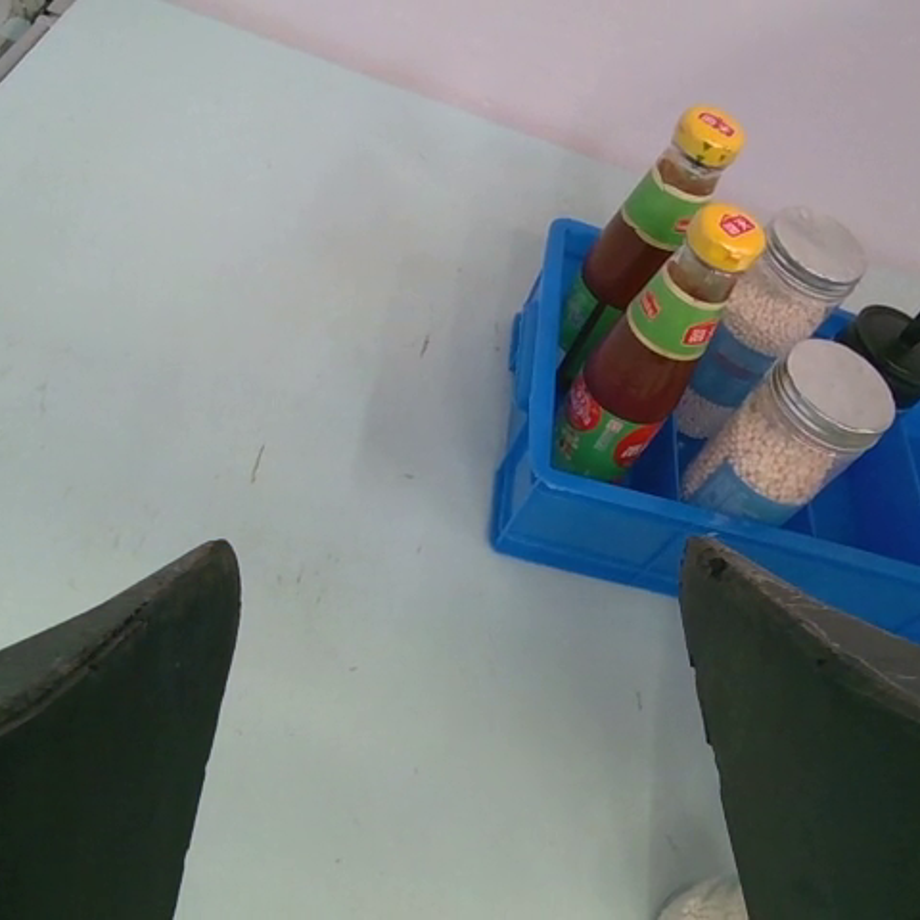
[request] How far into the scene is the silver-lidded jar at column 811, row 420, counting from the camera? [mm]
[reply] 369mm
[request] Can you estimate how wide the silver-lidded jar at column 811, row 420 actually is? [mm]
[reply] 54mm
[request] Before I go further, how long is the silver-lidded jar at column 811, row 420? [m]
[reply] 0.099m
